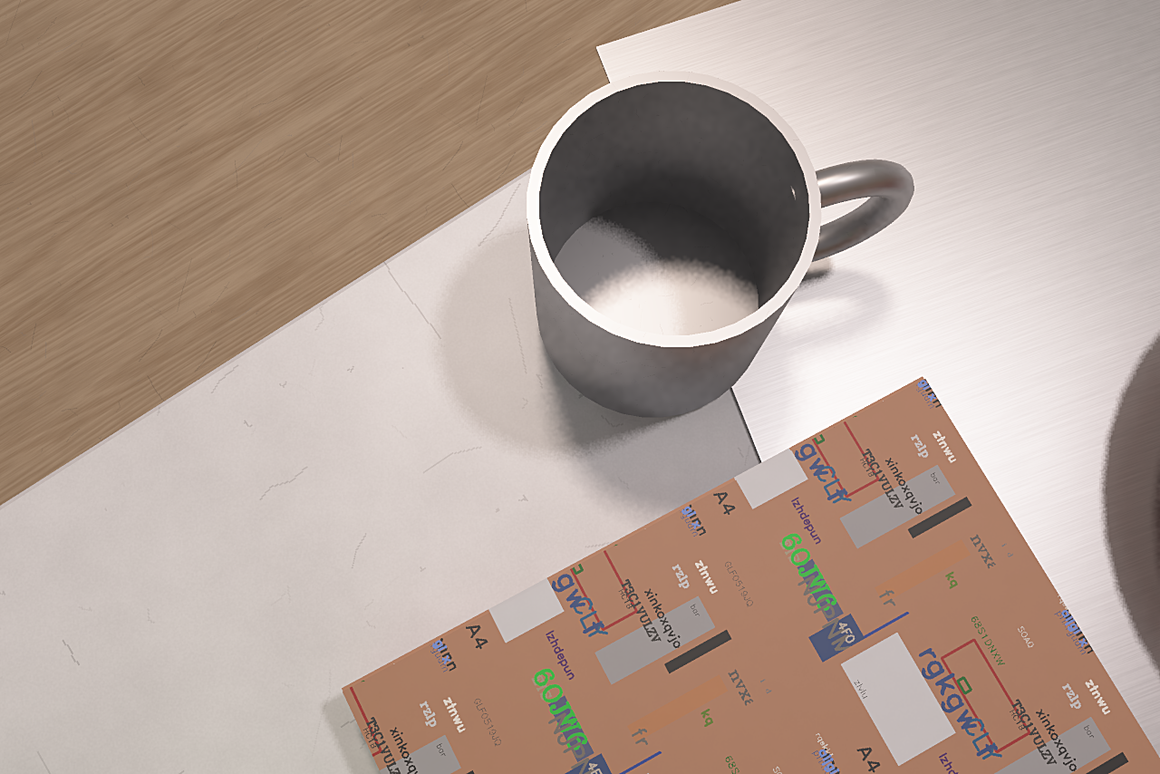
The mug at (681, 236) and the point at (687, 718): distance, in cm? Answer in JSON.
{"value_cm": 15.2}
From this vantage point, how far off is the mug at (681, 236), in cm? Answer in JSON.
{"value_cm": 37.4}
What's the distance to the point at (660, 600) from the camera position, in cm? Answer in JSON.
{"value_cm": 32.3}
